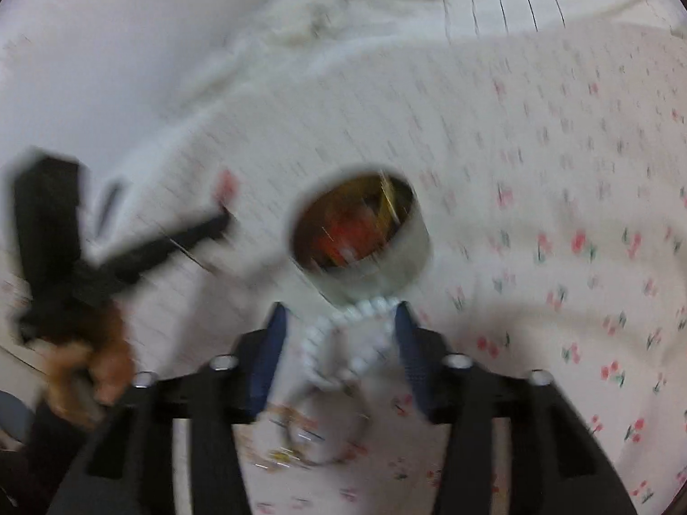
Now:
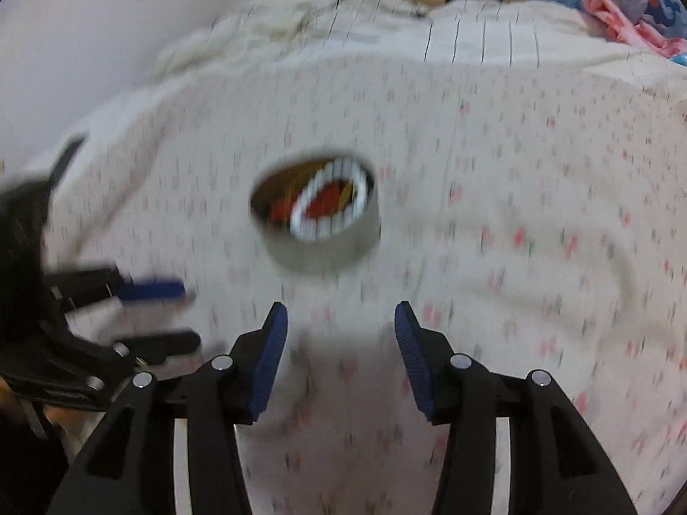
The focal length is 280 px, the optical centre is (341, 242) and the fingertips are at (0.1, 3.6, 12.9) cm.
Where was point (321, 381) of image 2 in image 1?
[376, 416]
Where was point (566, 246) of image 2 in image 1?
[630, 244]
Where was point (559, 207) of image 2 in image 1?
[619, 195]
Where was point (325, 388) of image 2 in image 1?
[379, 423]
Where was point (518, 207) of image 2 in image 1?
[575, 203]
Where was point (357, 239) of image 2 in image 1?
[404, 262]
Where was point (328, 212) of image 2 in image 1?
[372, 233]
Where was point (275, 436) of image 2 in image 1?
[332, 468]
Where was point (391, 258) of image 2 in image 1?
[443, 279]
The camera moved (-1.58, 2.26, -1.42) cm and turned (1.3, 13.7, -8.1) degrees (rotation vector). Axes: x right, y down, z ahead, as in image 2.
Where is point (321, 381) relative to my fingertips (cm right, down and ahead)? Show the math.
Match in image 1: (376, 416)
Lens distortion: too large to triangulate
Depth by eye ≈ 15.4 cm
Right of the camera ≈ -1.2 cm
Down from the camera ≈ 8.5 cm
From the fingertips = (right, down, depth) - fingertips = (-1.2, 8.5, 15.4) - (0.1, 3.6, 12.9) = (-1.3, 4.9, 2.5) cm
Between the fingers? no
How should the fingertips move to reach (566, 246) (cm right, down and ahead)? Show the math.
Match in image 1: (630, 244)
Lens distortion: too large to triangulate
Depth by eye ≈ 14.8 cm
Right of the camera ≈ 15.7 cm
Down from the camera ≈ 0.3 cm
From the fingertips = (right, down, depth) - fingertips = (15.7, 0.3, 14.8) - (0.1, 3.6, 12.9) = (15.6, -3.3, 1.9) cm
Between the fingers? no
